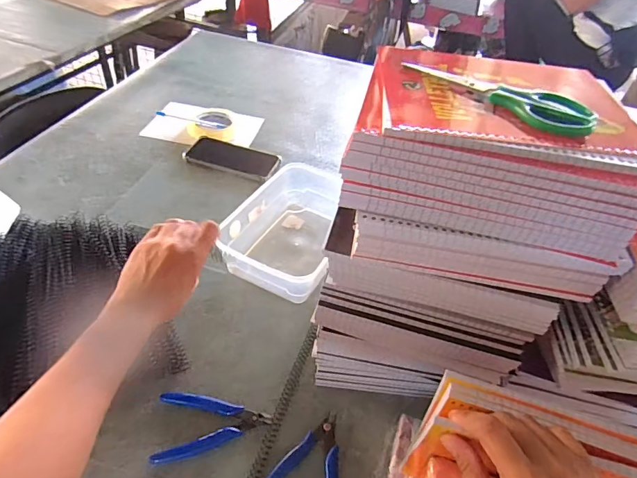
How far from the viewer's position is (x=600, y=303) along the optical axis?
328mm

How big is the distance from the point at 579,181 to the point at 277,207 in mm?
504

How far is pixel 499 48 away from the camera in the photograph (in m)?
2.03

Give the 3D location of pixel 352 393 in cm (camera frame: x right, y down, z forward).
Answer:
(4.2, 18.5, 48.9)

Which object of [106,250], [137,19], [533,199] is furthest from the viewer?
[137,19]

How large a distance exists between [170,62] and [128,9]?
883mm

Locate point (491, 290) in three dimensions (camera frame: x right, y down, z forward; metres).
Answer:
(0.141, 0.042, 0.330)

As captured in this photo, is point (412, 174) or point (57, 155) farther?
point (57, 155)

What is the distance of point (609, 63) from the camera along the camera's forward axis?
162.5 centimetres

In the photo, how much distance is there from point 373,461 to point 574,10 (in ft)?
6.47

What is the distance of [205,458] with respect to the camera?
43.2cm

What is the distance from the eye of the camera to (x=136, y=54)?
255.4 cm

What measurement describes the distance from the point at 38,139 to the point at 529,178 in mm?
875

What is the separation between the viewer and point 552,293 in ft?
1.08

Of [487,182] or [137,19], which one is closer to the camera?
[487,182]

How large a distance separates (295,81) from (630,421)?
1.05 metres

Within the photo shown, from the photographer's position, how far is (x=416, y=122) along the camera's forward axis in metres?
0.28

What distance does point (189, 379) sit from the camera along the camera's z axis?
19.41 inches

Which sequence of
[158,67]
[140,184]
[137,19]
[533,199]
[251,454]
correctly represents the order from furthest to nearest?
[137,19] > [158,67] > [140,184] > [251,454] > [533,199]

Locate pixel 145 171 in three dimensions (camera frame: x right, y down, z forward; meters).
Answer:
(-0.313, -0.121, 0.782)

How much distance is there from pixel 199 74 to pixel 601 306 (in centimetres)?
103.7

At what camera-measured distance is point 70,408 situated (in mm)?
306

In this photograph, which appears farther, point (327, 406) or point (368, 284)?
point (327, 406)
